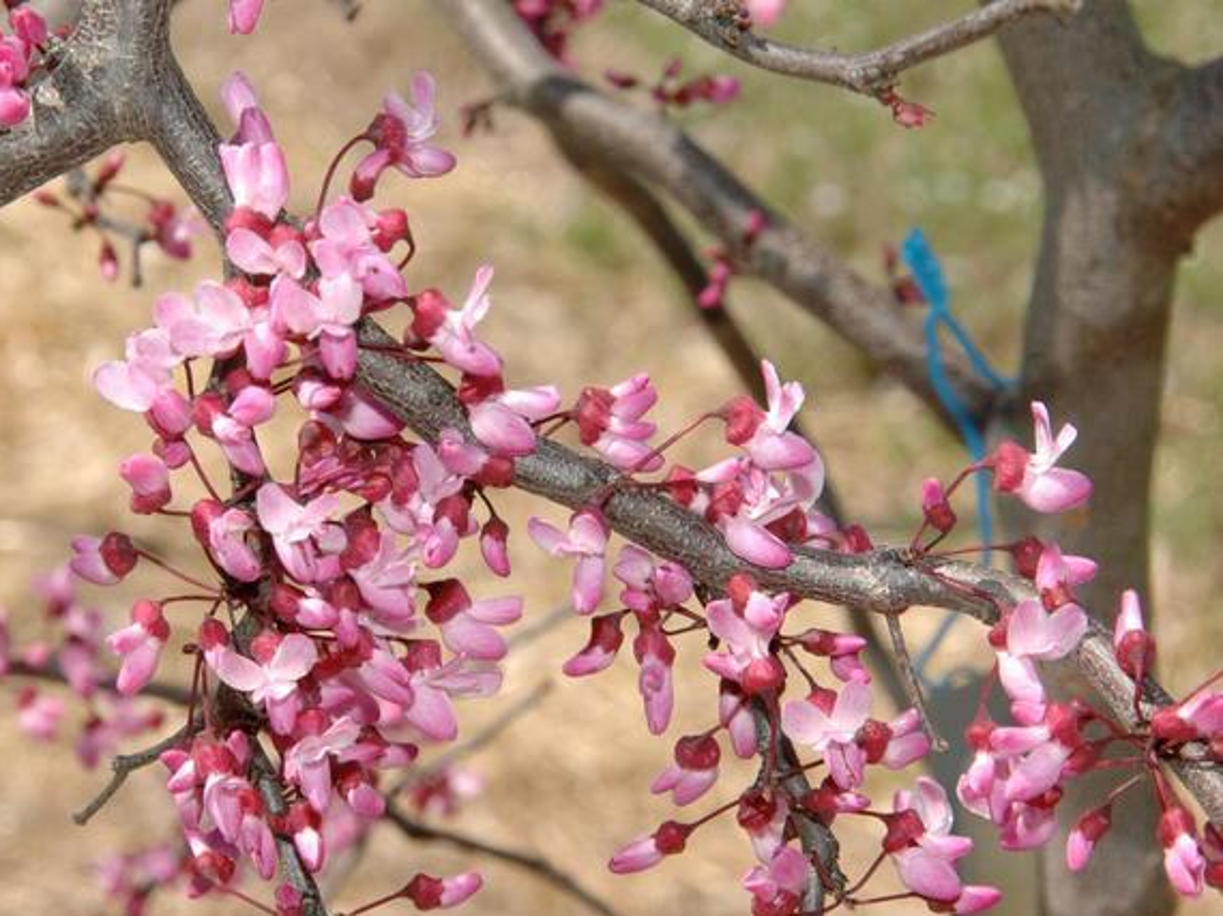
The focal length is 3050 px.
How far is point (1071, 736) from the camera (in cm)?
32.0
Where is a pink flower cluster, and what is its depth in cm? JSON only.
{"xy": [322, 524], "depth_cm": 32.4}
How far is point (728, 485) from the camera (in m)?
0.336
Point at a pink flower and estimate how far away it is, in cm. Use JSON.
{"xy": [404, 140], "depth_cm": 34.4}
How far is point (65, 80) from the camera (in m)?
0.333
